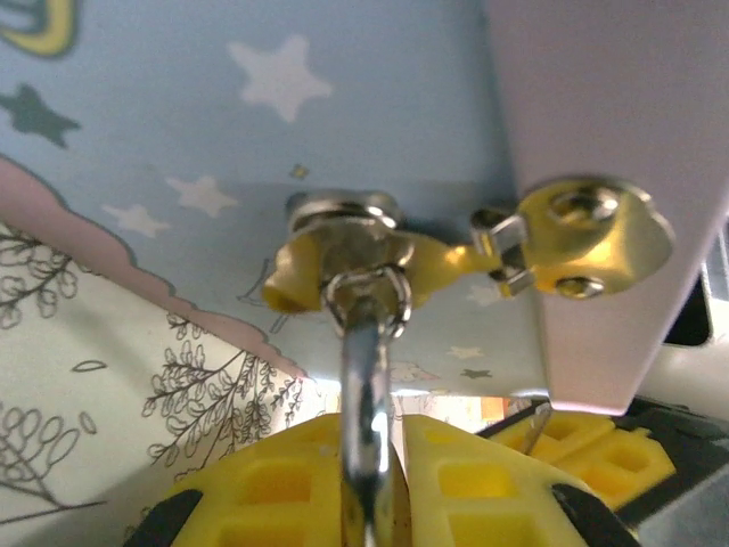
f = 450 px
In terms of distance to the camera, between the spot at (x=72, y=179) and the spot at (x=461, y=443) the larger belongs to the spot at (x=461, y=443).
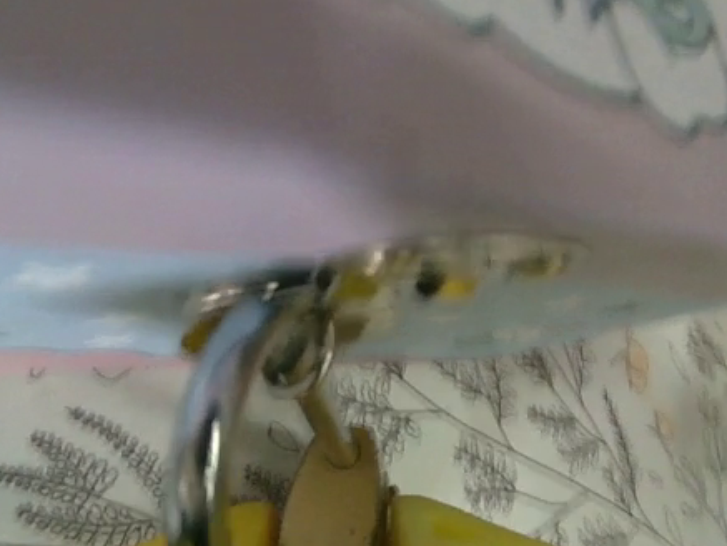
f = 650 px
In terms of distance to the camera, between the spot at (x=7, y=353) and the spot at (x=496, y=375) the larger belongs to the spot at (x=496, y=375).
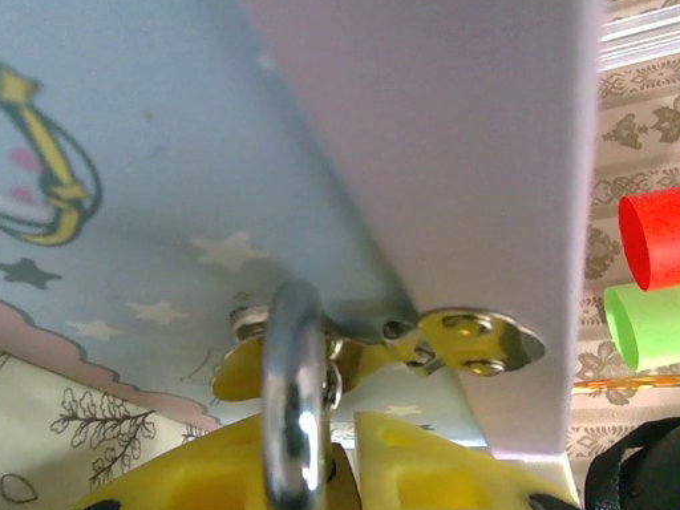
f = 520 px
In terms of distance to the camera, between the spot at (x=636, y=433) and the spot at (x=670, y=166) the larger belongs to the spot at (x=670, y=166).
